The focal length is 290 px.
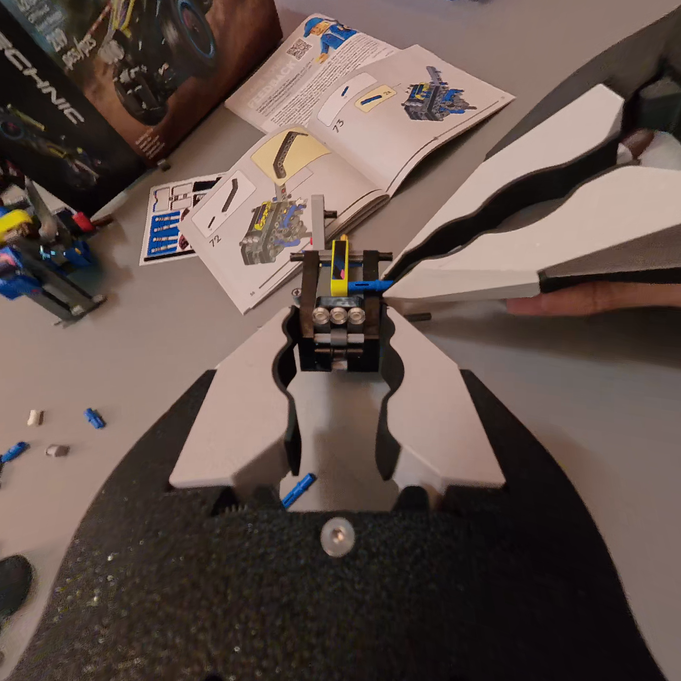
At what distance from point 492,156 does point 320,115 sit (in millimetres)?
173

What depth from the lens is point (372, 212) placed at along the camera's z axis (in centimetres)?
20.7

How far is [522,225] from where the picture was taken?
0.124m

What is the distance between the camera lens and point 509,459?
67 mm

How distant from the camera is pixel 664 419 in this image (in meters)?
0.144

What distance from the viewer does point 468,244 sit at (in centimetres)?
11.1

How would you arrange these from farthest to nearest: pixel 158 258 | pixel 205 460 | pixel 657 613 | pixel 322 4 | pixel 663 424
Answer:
pixel 322 4 > pixel 158 258 > pixel 663 424 > pixel 657 613 > pixel 205 460

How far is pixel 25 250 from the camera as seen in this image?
0.179 m

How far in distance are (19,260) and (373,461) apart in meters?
0.246

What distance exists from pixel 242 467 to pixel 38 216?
0.256 m

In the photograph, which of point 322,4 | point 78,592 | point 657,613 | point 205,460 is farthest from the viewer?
point 322,4

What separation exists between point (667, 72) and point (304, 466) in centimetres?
20.9

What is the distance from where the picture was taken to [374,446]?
16.0 cm

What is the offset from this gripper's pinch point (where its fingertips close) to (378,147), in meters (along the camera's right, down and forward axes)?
(0.028, -0.127, 0.057)

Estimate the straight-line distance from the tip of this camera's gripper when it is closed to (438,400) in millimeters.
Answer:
82

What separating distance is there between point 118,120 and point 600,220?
309mm

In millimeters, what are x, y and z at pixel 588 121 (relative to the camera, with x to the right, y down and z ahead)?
(85, -75, 98)

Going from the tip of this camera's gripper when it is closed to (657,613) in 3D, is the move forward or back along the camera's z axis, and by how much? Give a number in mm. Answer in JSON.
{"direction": "back", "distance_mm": 30}

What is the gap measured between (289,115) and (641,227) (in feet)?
0.875

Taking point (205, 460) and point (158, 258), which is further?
point (158, 258)

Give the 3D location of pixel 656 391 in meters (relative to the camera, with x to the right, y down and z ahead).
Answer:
(0.164, 0.026, 0.148)

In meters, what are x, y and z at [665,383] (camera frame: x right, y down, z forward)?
(0.169, 0.022, 0.148)

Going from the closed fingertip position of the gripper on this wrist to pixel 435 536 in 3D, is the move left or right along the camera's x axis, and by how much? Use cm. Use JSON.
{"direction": "right", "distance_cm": 1.7}

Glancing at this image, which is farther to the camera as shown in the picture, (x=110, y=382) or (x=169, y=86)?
(x=169, y=86)

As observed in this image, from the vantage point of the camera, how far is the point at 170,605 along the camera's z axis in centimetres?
4.2

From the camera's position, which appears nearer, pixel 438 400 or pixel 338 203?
pixel 438 400

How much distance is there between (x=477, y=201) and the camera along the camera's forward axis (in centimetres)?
11.5
